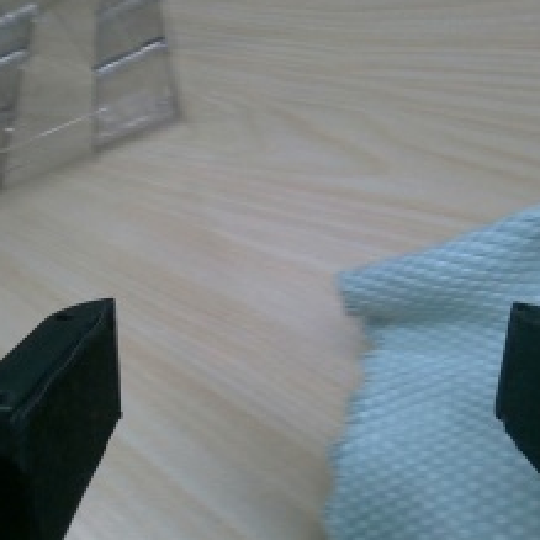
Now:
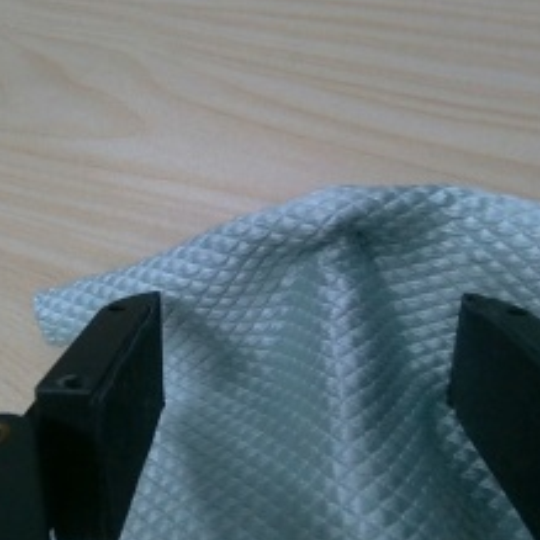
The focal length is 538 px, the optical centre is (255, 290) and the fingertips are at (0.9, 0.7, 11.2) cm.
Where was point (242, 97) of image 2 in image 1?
[469, 147]
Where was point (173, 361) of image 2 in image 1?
[454, 329]
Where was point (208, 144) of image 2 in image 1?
[441, 182]
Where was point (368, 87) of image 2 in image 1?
out of view
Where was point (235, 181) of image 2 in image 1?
[468, 209]
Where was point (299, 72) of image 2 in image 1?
[519, 129]
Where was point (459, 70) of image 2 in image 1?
out of view
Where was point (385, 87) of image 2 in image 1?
out of view
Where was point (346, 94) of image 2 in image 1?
out of view
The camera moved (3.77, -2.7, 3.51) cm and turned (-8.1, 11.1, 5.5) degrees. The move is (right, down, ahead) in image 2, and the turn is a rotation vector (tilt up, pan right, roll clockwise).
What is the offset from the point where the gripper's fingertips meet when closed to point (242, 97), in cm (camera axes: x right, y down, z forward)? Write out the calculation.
In image 1: (469, 147)
Lens distortion: small
With the camera's turn undone = (469, 147) rotated by (8.1, -11.1, -5.5) degrees = (345, 57)
Parallax in x = 345 - 242 = 103 px
Pixels from centre = 345 - 255 = 90 px
Depth = (focal length * move right - pixels from centre * move ahead) / parallax = (538 * 3.77 - 90 * 3.51) / 103 = (2028.26 - 315.9) / 103 = 1712.36 / 103 = 16.6 cm
Right of the camera = (x - centre x) * depth / focal length = (242 - 255) * 16.6 / 538 = -0.4 cm
Down from the camera = (y - centre y) * depth / focal length = (97 - 290) * 16.6 / 538 = -6.0 cm
Offset = (right, down, depth) - fingertips = (-0.4, -6.0, 16.6) - (0.9, 0.7, 11.2) = (-1.3, -6.7, 5.4) cm
If I closed now, would that point be between the fingertips? no
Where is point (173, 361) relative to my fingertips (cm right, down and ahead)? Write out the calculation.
In image 1: (454, 329)
Lens distortion: small
With the camera's turn undone = (454, 329) rotated by (8.1, -11.1, -5.5) degrees = (341, 239)
Parallax in x = 341 - 173 = 168 px
Pixels from centre = 341 - 255 = 86 px
Depth = (focal length * move right - pixels from centre * move ahead) / parallax = (538 * 3.77 - 86 * 3.51) / 168 = (2028.26 - 301.86) / 168 = 1726.4 / 168 = 10.3 cm
Right of the camera = (x - centre x) * depth / focal length = (173 - 255) * 10.3 / 538 = -1.6 cm
Down from the camera = (y - centre y) * depth / focal length = (361 - 290) * 10.3 / 538 = 1.4 cm
Offset = (right, down, depth) - fingertips = (-1.6, 1.4, 10.3) - (0.9, 0.7, 11.2) = (-2.5, 0.7, -0.9) cm
If I closed now, would that point be between the fingertips? maybe
